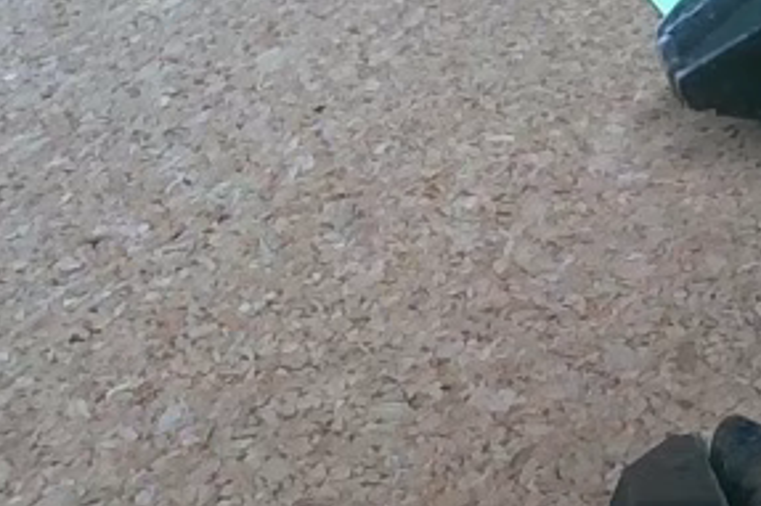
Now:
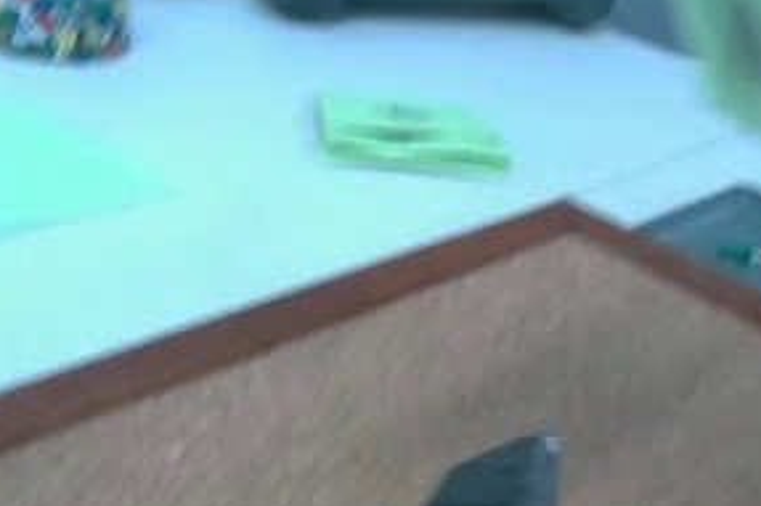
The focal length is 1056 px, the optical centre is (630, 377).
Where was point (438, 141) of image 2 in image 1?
out of view
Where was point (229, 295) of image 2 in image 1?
out of view
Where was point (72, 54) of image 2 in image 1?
out of view
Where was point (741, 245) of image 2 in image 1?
out of view
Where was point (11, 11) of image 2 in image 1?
out of view
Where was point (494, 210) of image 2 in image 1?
out of view
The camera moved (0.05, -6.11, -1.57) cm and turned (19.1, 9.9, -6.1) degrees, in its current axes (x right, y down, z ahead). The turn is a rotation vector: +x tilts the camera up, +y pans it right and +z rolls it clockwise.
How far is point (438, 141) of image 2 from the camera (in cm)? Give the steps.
Match in image 1: out of view, so can't triangulate
Depth by eye ≈ 44.7 cm
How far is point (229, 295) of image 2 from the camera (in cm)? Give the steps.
Match in image 1: out of view, so can't triangulate
Depth by eye ≈ 30.7 cm
